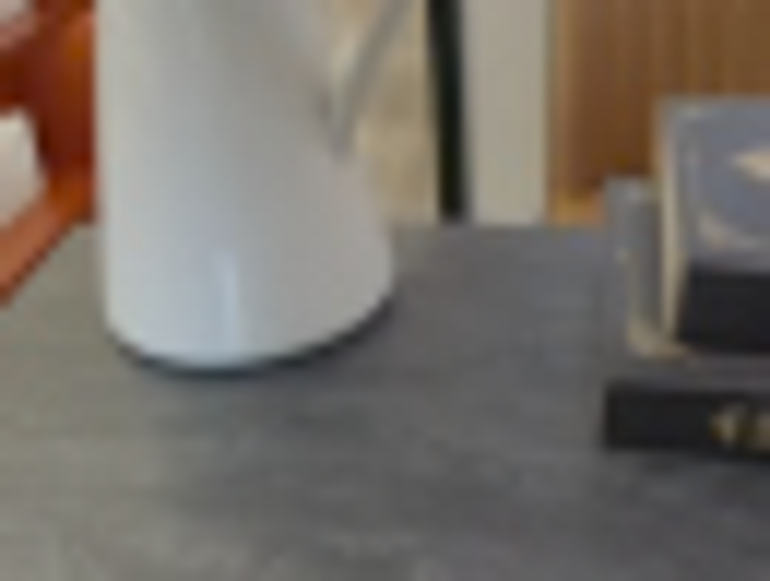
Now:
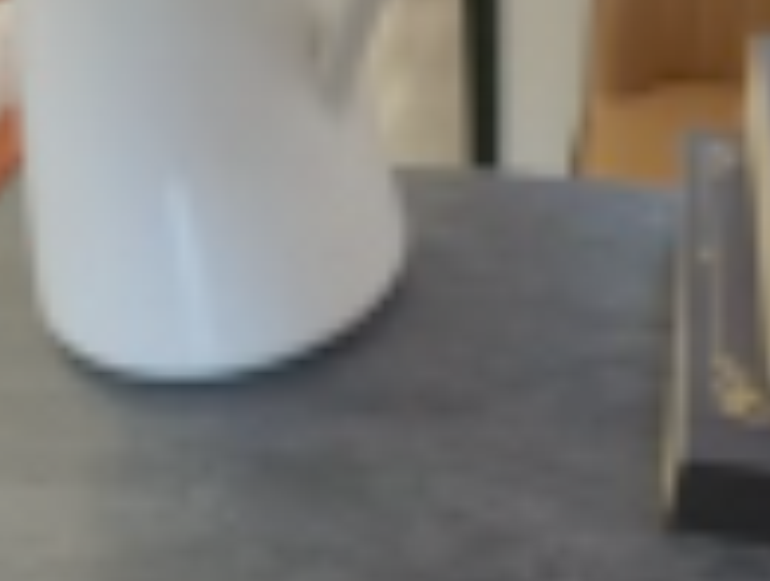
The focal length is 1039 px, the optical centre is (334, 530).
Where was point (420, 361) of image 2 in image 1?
[409, 349]
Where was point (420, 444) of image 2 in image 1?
[412, 402]
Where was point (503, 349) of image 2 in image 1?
[473, 339]
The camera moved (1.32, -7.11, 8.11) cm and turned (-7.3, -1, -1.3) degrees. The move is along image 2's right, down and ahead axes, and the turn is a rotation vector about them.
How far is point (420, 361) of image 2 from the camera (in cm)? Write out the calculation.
Match in image 1: (409, 349)
Lens distortion: small
Without the rotation = (409, 349) rotated by (7.3, 1, 1.3) degrees = (436, 210)
Parallax in y = 210 - 361 = -151 px
Pixels from centre = 210 - 530 = -320 px
Depth = (focal length * move down - pixels from centre * move ahead) / parallax = (1039 * (-7.11) - (-320) * 8.11) / (-151) = (-7387.29 - (-2595.2)) / (-151) = -4792.09 / (-151) = 31.7 cm
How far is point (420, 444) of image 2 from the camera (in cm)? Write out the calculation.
Match in image 1: (412, 402)
Lens distortion: small
Without the rotation = (412, 402) rotated by (7.3, 1, 1.3) degrees = (437, 267)
Parallax in y = 267 - 444 = -177 px
Pixels from centre = 267 - 530 = -263 px
Depth = (focal length * move down - pixels from centre * move ahead) / parallax = (1039 * (-7.11) - (-263) * 8.11) / (-177) = (-7387.29 - (-2132.93)) / (-177) = -5254.36 / (-177) = 29.7 cm
